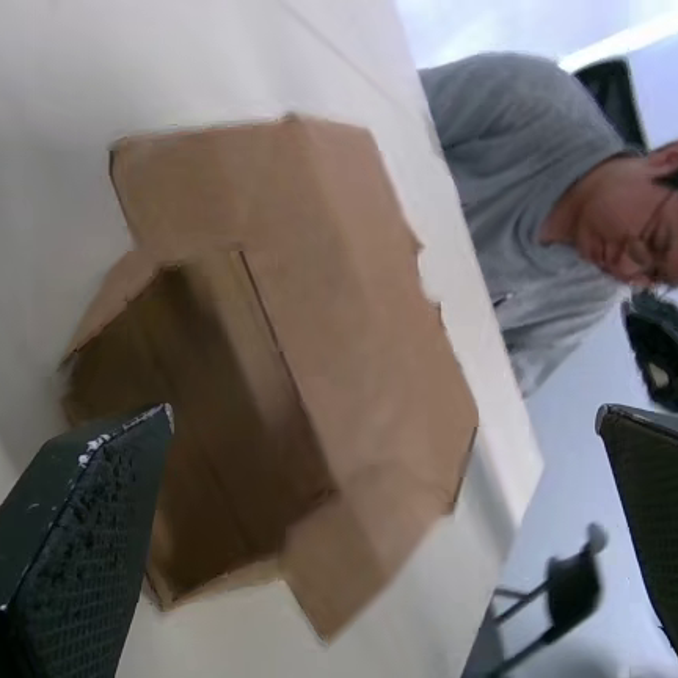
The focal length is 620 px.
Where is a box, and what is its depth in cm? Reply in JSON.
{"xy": [267, 309], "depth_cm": 13.0}
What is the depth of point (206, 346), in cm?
13.0
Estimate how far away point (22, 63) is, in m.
0.167
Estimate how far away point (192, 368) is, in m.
0.133
